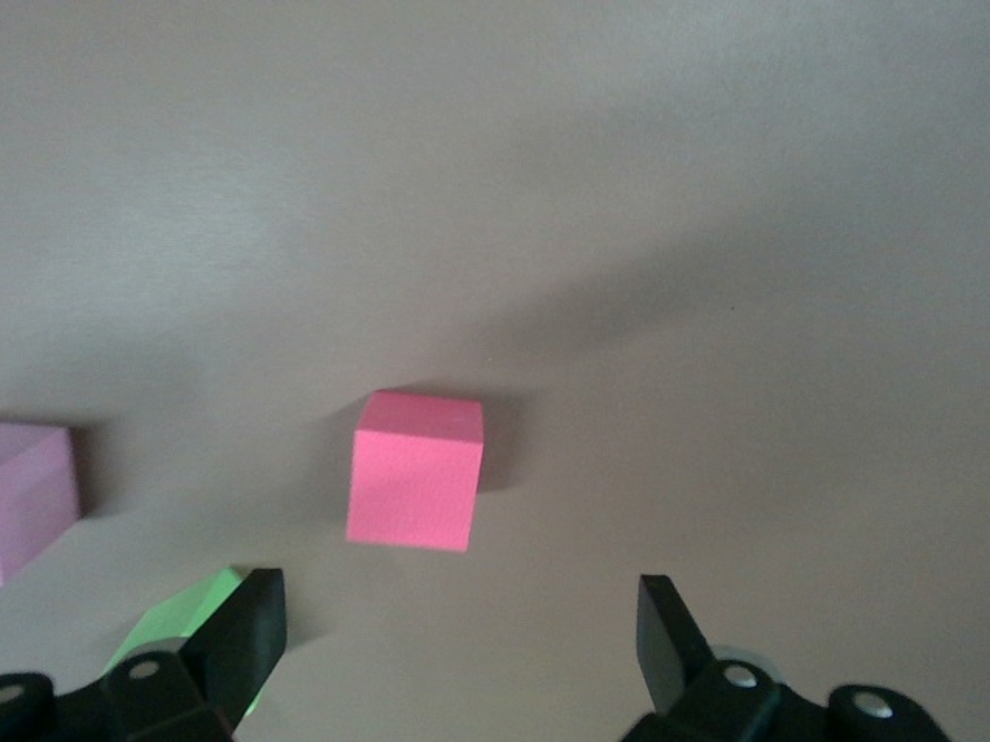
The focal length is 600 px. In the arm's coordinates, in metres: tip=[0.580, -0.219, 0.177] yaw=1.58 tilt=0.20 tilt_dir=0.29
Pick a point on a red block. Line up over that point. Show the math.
Red block: pixel (415, 469)
Going straight down, the gripper lands at: (462, 426)
Error right in the picture ≈ -0.023 m
Error up in the picture ≈ -0.017 m
Picture right, in the arm's axes = (cos(yaw), sin(yaw)) = (cos(1.58), sin(1.58)) = (-0.009, 1.000)
Picture up, in the arm's axes = (-sin(yaw), cos(yaw)) = (-1.000, -0.009)
Move = error right · picture right + error up · picture up = -0.023 · (-0.009, 1.000) + (-0.017) · (-1.000, -0.009) = (0.017, -0.023) m
Goal = tip + move = (0.580, -0.219) + (0.017, -0.023) = (0.597, -0.242) m
Distance to move = √(0.017² + (-0.023)²) = 0.029 m
Lined up already (within 0.02 m)? 0.029 ≥ 0.02, so no
